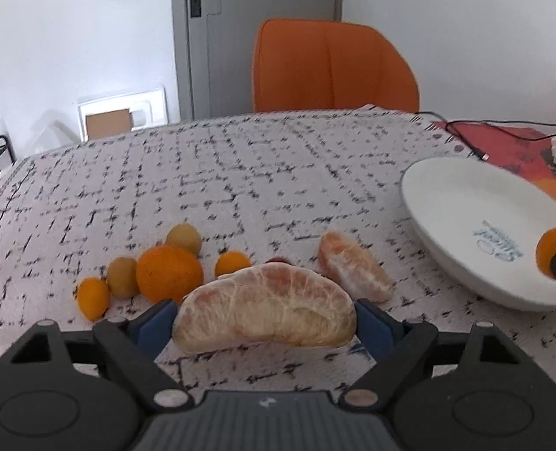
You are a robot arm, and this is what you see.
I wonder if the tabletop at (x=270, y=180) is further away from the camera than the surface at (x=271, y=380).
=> yes
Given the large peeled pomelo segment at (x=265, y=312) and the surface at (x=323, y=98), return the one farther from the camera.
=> the surface at (x=323, y=98)
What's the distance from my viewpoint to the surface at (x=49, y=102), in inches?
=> 50.5 inches
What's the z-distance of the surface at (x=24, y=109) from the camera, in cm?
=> 123.8 centimetres
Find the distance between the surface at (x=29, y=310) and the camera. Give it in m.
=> 0.175 metres
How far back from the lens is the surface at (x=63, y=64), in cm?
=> 120.4 centimetres
